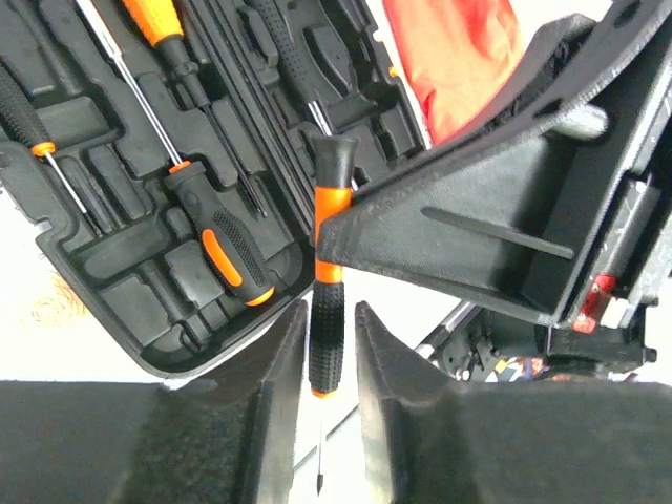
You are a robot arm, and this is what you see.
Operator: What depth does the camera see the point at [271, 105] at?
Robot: around 28.3 cm
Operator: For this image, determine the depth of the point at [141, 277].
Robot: around 22.9 cm
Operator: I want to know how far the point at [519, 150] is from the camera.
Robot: around 12.4 cm
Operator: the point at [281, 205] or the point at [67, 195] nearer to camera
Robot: the point at [67, 195]
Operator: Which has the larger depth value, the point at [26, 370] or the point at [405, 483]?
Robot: the point at [26, 370]
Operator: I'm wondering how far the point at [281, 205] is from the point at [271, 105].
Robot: around 7.0 cm
